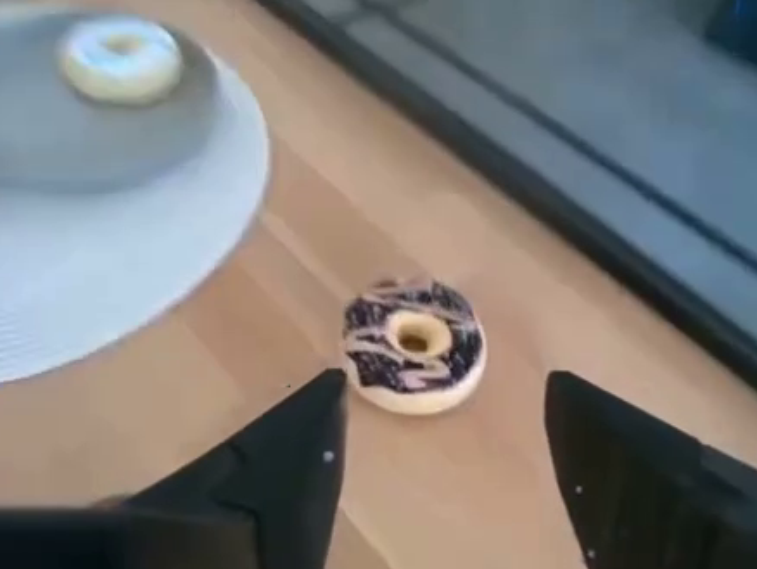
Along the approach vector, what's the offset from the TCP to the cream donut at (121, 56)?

35 cm.

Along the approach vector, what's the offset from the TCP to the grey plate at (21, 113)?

32 cm.

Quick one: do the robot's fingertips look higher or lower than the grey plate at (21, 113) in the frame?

The robot's fingertips are lower in the frame.

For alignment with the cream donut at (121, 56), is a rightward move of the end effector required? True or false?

false

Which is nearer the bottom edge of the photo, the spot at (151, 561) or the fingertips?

The spot at (151, 561) is closer to the bottom edge than the fingertips.

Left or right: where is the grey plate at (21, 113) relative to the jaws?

It's left for the grey plate at (21, 113).

